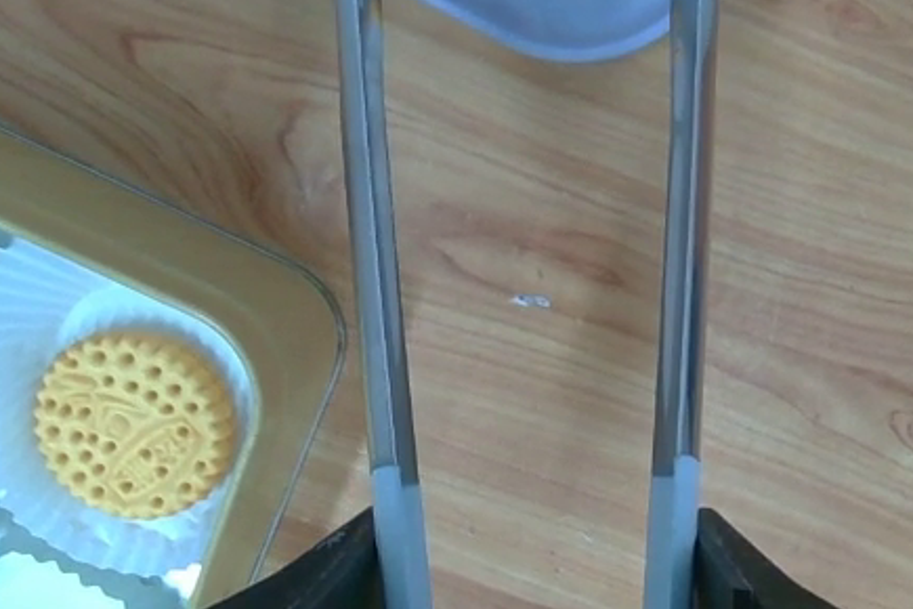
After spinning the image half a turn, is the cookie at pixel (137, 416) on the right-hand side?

yes

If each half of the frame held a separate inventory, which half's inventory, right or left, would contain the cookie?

left

